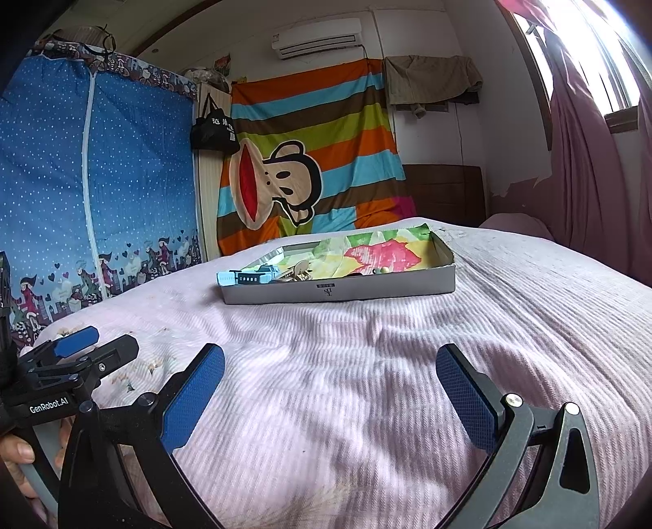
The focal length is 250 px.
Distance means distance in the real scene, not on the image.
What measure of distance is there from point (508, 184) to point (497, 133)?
0.38m

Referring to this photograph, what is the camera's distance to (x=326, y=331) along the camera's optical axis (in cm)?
26.0

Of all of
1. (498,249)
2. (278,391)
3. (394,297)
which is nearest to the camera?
(278,391)

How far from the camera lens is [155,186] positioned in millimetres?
951

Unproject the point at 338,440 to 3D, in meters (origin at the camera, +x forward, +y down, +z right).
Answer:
(0.136, 0.107, 0.007)

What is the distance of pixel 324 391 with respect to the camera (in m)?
0.18

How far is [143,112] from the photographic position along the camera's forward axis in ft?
2.56

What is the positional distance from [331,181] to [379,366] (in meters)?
1.60

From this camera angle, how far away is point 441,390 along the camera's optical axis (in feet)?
0.46

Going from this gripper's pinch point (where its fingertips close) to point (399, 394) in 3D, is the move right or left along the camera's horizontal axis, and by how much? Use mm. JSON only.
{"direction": "right", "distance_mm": 48}

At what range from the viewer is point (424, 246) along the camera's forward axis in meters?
0.45

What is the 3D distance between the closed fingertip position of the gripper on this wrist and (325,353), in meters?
0.11

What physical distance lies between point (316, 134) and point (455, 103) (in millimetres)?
1139

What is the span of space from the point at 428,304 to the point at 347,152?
5.279 feet

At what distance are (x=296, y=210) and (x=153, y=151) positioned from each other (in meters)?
0.98

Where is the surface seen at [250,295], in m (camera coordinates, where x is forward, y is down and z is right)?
(0.352, 0.030, -0.112)

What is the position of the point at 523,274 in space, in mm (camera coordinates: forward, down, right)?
(228, 0, 229)

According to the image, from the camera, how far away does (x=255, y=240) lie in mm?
1510

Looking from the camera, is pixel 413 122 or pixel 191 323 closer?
pixel 191 323

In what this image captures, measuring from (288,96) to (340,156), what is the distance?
689 millimetres

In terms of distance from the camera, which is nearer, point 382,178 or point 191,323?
point 191,323

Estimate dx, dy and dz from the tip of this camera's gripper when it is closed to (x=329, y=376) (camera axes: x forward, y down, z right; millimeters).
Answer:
(66, 48, 0)

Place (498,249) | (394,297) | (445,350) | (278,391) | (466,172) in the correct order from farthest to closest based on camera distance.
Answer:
(466,172) > (498,249) > (394,297) > (278,391) > (445,350)

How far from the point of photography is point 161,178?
982 mm

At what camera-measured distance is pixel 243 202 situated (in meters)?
1.54

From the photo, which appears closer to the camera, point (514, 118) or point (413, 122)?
point (514, 118)

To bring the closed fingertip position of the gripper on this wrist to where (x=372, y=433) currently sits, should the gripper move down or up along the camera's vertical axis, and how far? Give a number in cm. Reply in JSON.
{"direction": "down", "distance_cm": 6.8}
